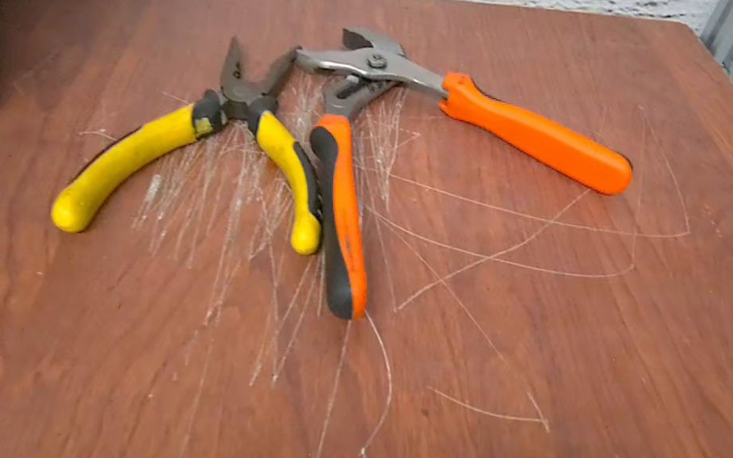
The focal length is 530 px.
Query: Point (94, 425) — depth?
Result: 0.176 meters
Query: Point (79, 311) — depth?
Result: 0.205 meters
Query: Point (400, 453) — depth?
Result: 0.173 meters
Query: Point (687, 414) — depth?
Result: 0.189 meters
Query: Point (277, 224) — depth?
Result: 0.237 meters
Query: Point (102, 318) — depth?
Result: 0.203 meters
